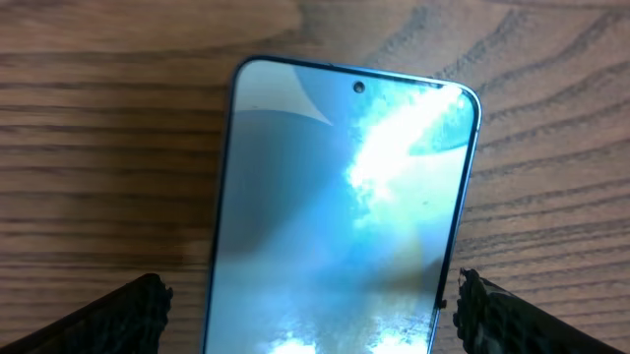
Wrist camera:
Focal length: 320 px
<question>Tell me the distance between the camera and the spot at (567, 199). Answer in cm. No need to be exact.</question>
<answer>11 cm</answer>
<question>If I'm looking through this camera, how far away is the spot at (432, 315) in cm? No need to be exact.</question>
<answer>11 cm</answer>
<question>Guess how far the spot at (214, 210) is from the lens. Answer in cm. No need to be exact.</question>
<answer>11 cm</answer>
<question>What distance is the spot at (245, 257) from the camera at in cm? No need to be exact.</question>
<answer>10 cm</answer>
